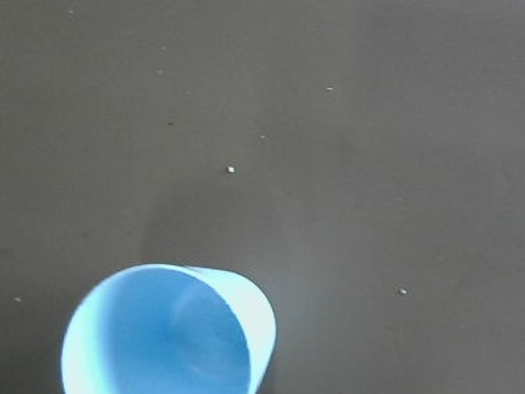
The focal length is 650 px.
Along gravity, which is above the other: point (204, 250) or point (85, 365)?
point (85, 365)

